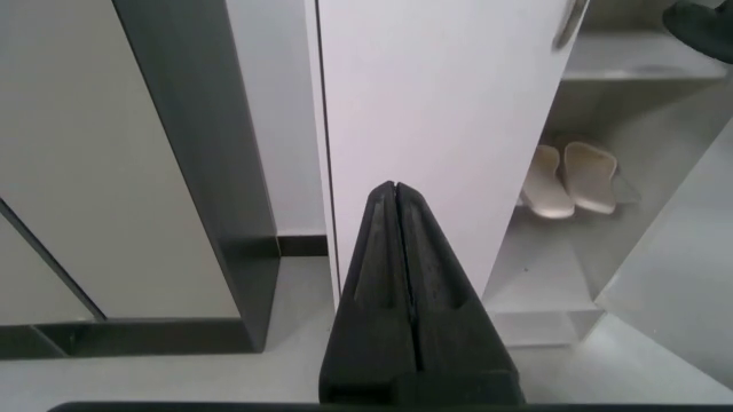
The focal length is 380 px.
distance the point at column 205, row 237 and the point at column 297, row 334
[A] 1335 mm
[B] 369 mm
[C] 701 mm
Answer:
[B] 369 mm
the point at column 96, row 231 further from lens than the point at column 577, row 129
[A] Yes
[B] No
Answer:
[B] No
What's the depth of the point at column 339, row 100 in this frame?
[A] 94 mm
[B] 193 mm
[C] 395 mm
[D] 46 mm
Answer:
[C] 395 mm
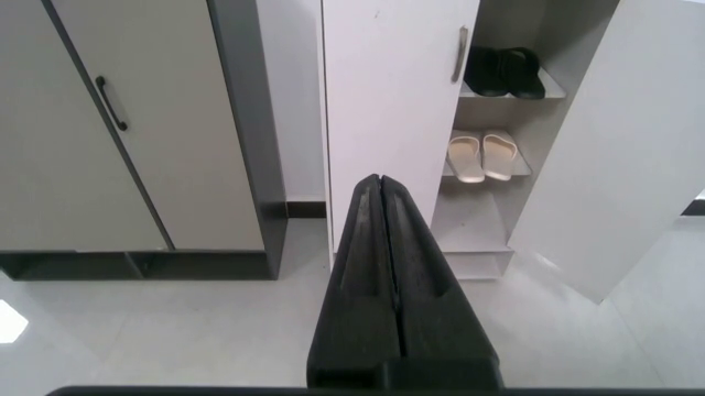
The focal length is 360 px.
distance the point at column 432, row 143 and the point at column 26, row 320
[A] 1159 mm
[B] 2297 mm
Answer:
[A] 1159 mm
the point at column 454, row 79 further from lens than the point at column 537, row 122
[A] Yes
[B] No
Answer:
[B] No
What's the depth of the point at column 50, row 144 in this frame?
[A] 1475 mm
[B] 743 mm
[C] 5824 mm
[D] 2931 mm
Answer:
[B] 743 mm
